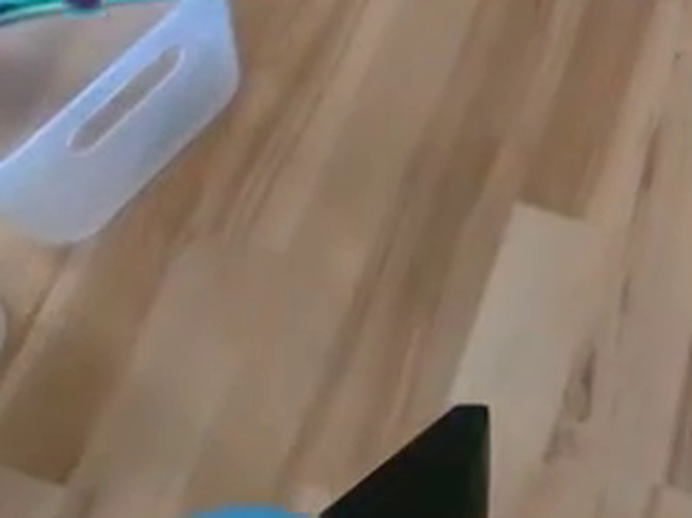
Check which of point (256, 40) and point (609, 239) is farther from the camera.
point (256, 40)
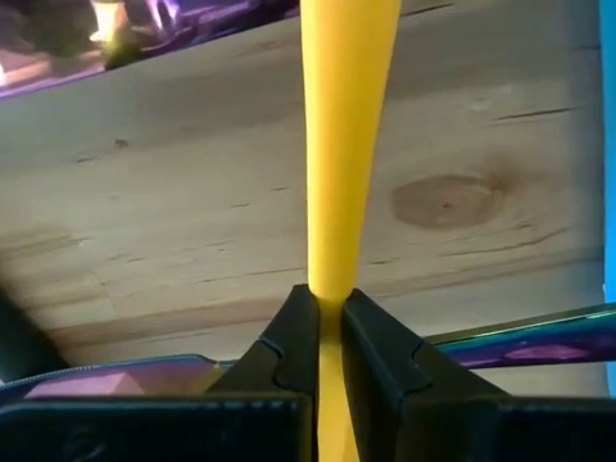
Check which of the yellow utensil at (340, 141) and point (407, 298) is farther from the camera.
point (407, 298)
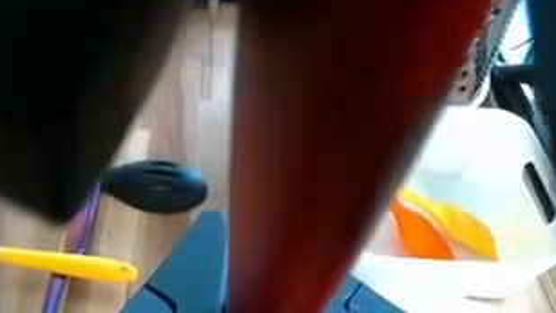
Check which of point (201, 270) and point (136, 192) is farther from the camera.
point (136, 192)
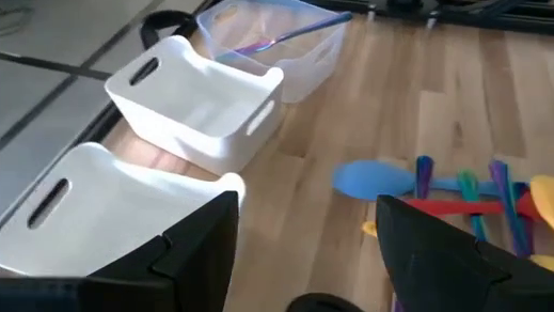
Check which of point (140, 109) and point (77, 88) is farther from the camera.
point (77, 88)
